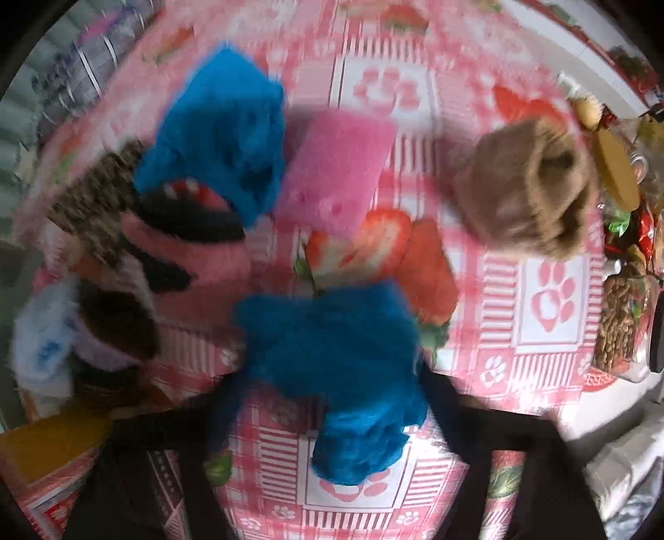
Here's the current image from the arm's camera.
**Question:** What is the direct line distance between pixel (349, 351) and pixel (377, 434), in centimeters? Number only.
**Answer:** 3.9

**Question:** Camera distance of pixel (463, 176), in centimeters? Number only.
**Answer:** 11.1

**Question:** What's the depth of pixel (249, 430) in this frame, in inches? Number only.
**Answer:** 5.2

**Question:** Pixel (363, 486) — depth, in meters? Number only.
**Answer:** 0.127

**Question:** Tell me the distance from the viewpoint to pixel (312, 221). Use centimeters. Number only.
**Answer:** 11.4

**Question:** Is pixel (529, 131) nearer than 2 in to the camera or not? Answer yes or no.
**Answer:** no

